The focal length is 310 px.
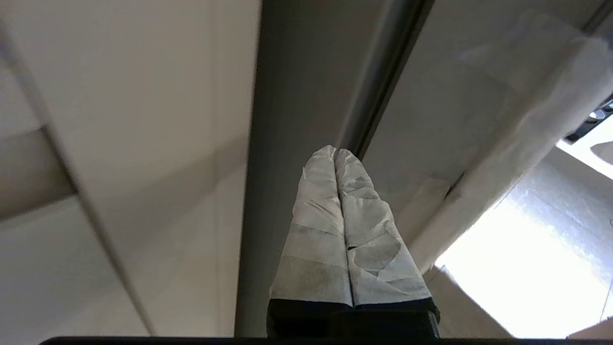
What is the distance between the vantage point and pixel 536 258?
1509 mm

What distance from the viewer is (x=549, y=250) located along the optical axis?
1539mm

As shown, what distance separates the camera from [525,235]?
1.590 m

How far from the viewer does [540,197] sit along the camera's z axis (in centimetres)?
177.7
